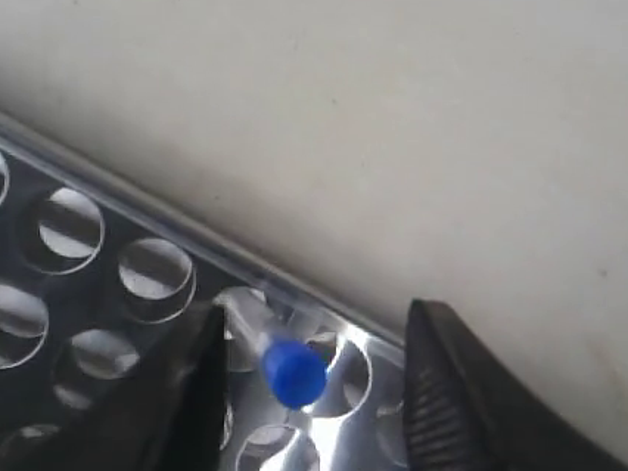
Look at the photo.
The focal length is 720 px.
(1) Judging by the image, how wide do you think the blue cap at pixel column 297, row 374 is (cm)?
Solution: ~1.5 cm
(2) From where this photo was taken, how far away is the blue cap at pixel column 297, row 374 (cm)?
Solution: ~15.0 cm
